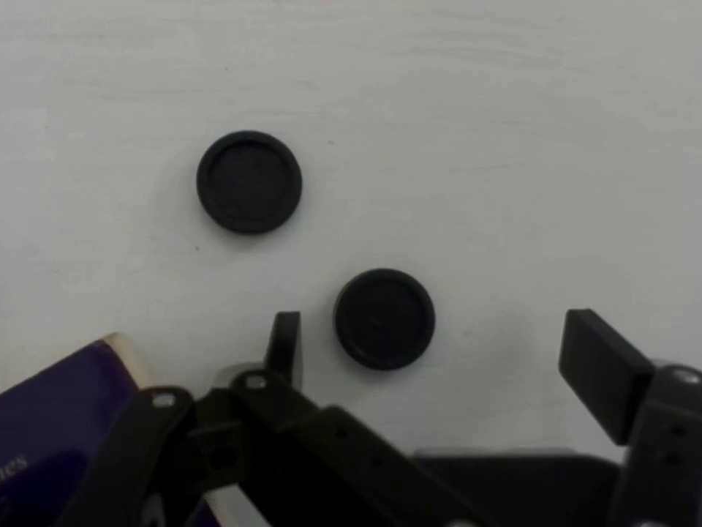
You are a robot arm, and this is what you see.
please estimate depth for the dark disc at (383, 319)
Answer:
0.163 m
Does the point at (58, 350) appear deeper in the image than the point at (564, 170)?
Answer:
no
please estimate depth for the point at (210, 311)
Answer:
0.161 m
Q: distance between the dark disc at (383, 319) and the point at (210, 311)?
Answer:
0.052 m
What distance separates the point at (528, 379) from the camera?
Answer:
0.176 m
